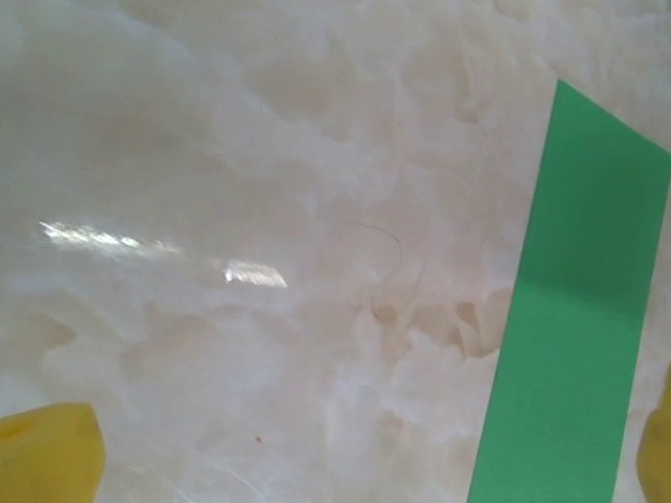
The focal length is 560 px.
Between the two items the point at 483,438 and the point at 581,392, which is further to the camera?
the point at 581,392

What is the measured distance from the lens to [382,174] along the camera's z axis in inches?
6.97

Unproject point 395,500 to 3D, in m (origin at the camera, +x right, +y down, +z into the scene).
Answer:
(0.020, 0.084, 0.191)

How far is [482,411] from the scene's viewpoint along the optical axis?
0.686 feet

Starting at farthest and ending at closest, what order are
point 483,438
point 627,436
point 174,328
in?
point 627,436, point 483,438, point 174,328

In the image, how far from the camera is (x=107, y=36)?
13.3 cm

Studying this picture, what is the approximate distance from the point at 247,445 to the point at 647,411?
213 millimetres

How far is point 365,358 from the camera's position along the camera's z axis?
0.589 ft

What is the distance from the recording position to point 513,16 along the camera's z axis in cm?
20.1

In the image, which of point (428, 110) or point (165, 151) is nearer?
point (165, 151)

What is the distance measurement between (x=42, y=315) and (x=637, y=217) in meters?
0.244

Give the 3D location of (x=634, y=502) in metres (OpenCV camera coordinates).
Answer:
(0.148, 0.124, 0.271)

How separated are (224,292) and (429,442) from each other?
0.094 meters

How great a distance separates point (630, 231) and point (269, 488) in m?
0.195

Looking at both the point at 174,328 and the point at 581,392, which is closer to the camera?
the point at 174,328

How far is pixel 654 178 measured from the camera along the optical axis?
10.26 inches

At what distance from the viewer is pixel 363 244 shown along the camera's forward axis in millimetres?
176

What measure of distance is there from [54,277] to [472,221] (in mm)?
133

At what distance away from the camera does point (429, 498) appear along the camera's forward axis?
199mm

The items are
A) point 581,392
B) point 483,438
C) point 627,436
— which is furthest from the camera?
point 627,436

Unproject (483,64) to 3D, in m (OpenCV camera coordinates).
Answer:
(0.053, -0.067, 0.196)

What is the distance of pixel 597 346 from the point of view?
245 mm

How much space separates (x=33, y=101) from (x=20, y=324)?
0.050 meters
